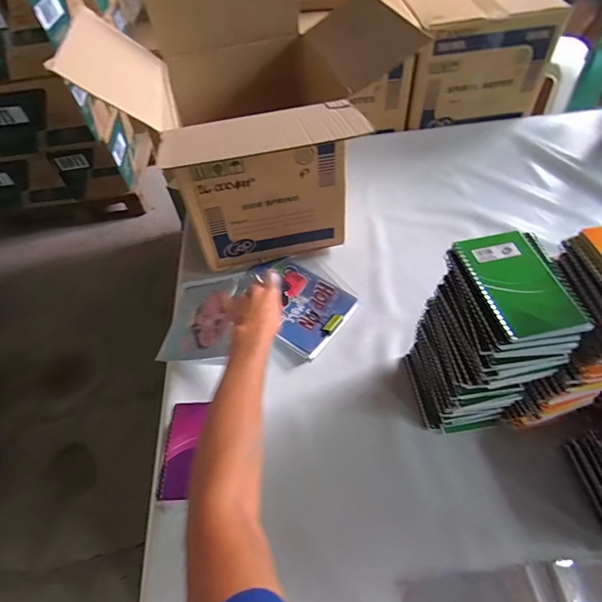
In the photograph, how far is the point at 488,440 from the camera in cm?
58.9

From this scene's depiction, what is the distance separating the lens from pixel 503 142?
1.06 metres

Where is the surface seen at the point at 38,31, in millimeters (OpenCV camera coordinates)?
(-1011, -1035, 1517)

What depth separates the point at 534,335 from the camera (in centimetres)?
37.6

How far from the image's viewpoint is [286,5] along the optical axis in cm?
74.9

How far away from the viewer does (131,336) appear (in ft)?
5.59

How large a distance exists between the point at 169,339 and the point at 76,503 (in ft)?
3.62

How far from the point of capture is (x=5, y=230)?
2.29m

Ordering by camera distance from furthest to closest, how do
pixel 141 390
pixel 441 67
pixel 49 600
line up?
1. pixel 141 390
2. pixel 49 600
3. pixel 441 67

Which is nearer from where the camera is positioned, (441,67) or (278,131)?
(278,131)

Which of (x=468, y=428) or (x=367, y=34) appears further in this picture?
(x=367, y=34)

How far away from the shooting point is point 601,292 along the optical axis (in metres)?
0.41

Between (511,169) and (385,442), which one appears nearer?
(385,442)

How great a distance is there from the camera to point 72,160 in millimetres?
1997

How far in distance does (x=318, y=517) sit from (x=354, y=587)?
8.8 centimetres

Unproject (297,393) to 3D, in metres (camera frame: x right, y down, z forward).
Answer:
(-0.005, 0.151, 0.643)

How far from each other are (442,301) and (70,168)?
7.039 ft

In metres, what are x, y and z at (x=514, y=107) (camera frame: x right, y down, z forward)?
(0.611, -0.553, 1.129)

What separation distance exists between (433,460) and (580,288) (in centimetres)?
30.9

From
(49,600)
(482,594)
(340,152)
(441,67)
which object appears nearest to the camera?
(482,594)

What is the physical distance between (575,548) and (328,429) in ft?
1.14

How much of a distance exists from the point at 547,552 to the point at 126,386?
153.9 centimetres

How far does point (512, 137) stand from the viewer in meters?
1.07
